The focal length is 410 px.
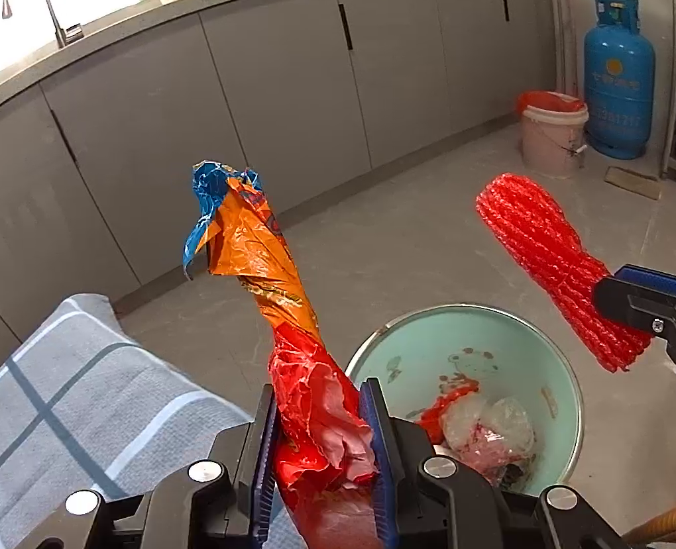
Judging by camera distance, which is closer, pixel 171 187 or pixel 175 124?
pixel 175 124

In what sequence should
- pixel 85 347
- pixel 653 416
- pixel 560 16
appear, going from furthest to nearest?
pixel 560 16 > pixel 653 416 > pixel 85 347

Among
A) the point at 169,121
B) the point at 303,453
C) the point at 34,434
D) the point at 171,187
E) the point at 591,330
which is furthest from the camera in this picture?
the point at 171,187

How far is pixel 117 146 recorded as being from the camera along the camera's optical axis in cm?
88.5

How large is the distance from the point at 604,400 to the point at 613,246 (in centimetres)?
52.9

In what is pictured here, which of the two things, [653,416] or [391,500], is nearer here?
[391,500]

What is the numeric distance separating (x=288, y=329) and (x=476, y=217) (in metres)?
1.169

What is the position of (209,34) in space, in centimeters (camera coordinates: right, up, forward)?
(-31.6, 61.2, 87.2)

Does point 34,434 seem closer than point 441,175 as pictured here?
Yes

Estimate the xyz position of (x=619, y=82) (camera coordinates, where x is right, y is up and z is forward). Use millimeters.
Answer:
(1056, 722, 1132)

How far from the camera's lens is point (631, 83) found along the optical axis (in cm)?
110.7

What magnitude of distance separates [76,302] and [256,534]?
1.455 ft

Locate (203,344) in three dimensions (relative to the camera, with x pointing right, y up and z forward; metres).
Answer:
(-0.343, -0.177, 1.001)

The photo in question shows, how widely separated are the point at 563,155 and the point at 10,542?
5.223ft

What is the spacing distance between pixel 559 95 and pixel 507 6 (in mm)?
464

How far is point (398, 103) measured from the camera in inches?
50.76

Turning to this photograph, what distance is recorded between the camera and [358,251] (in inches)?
45.82

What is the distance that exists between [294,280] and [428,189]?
1.292 metres

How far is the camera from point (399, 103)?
1293mm

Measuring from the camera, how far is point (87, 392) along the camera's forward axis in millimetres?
271

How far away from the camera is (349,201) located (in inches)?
54.13

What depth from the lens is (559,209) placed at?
0.176m

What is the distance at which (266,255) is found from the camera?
14.4cm
